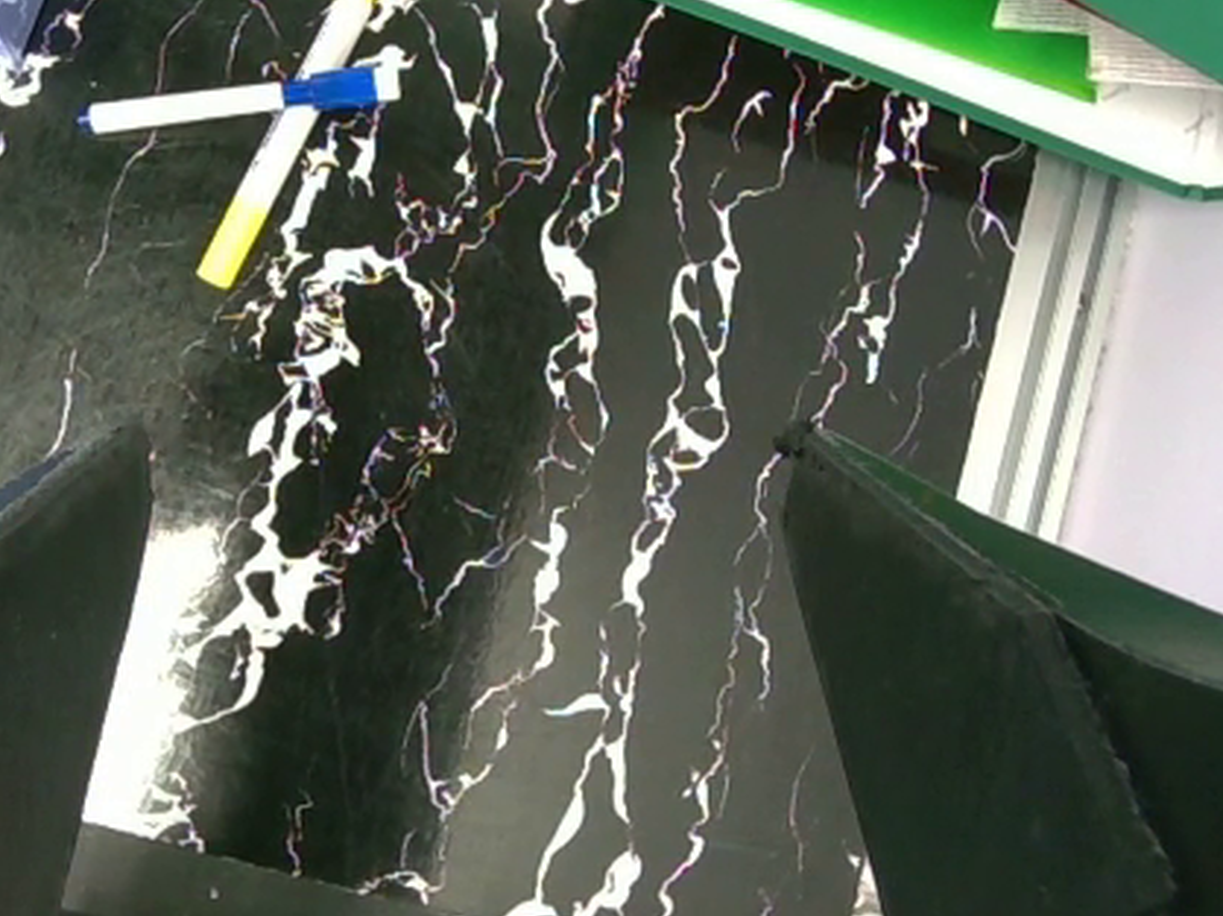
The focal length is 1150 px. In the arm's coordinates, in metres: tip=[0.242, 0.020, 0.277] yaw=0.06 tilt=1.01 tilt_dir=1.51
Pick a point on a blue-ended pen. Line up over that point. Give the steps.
Blue-ended pen: pixel (358, 86)
Spot straight below the gripper: (321, 455)
Gap right in the image ~ 0.009 m
Gap up in the image ~ 0.127 m
Image right, in the arm's axes = (cos(yaw), sin(yaw)) = (cos(0.06), sin(0.06)) = (0.998, 0.060)
Image up, in the arm's axes = (-sin(yaw), cos(yaw)) = (-0.060, 0.998)
Move = gap right * image right + gap up * image up = 0.009 * (0.998, 0.060) + 0.127 * (-0.060, 0.998) = (0.001, 0.127) m
New position = tip + move = (0.242, 0.020) + (0.001, 0.127) = (0.243, 0.147) m
Distance to move = sqrt(0.001**2 + 0.127**2) = 0.127 m
Already lined up (within 0.02 m)? 0.127 >= 0.02, so no
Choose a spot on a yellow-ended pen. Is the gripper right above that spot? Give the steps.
Yellow-ended pen: pixel (352, 10)
Spot straight below the gripper: (321, 455)
Gap right in the image ~ 0.008 m
Gap up in the image ~ 0.162 m
Image right, in the arm's axes = (cos(yaw), sin(yaw)) = (cos(0.06), sin(0.06)) = (0.998, 0.060)
Image up, in the arm's axes = (-sin(yaw), cos(yaw)) = (-0.060, 0.998)
Move = gap right * image right + gap up * image up = 0.008 * (0.998, 0.060) + 0.162 * (-0.060, 0.998) = (-0.002, 0.162) m
New position = tip + move = (0.242, 0.020) + (-0.002, 0.162) = (0.240, 0.182) m
Distance to move = sqrt((-0.002)**2 + 0.162**2) = 0.162 m
Lined up (within 0.02 m)? 0.162 >= 0.02, so no
